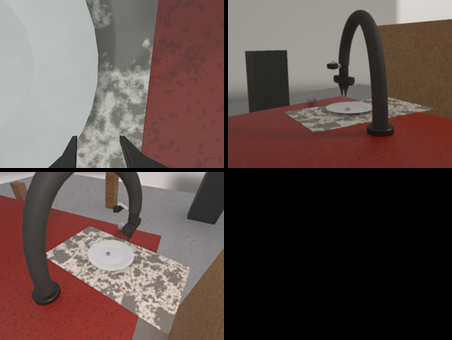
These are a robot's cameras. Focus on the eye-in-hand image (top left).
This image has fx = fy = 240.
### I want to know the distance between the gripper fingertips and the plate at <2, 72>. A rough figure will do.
8 cm

